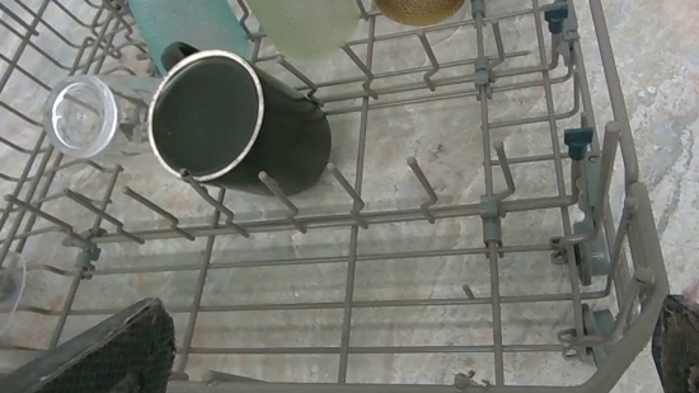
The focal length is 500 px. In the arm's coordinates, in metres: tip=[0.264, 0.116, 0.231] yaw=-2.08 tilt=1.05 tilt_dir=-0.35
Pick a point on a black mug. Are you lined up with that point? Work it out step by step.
Black mug: at (225, 122)
Going straight down, the gripper lands at: (472, 376)
Gap right in the picture ≈ -0.137 m
Gap up in the picture ≈ 0.143 m
Picture right, in the arm's axes = (cos(yaw), sin(yaw)) = (cos(-2.08), sin(-2.08)) = (-0.487, -0.873)
Picture up, in the arm's axes = (-sin(yaw), cos(yaw)) = (0.873, -0.487)
Move = gap right × picture right + gap up × picture up = -0.137 × (-0.487, -0.873) + 0.143 × (0.873, -0.487) = (0.192, 0.050) m
New position = tip + move = (0.264, 0.116) + (0.192, 0.050) = (0.456, 0.166) m
Distance to move = √(0.192² + 0.050²) = 0.198 m
Lined up (within 0.02 m)? 0.198 ≥ 0.02, so no
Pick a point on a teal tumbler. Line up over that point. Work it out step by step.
Teal tumbler: at (177, 3)
Going straight down, the gripper lands at: (472, 376)
Gap right in the picture ≈ -0.191 m
Gap up in the picture ≈ 0.247 m
Picture right, in the arm's axes = (cos(yaw), sin(yaw)) = (cos(-2.08), sin(-2.08)) = (-0.487, -0.873)
Picture up, in the arm's axes = (-sin(yaw), cos(yaw)) = (0.873, -0.487)
Move = gap right × picture right + gap up × picture up = -0.191 × (-0.487, -0.873) + 0.247 × (0.873, -0.487) = (0.309, 0.046) m
New position = tip + move = (0.264, 0.116) + (0.309, 0.046) = (0.573, 0.162) m
Distance to move = √(0.309² + 0.046²) = 0.312 m
Lined up already (within 0.02 m)? 0.312 ≥ 0.02, so no
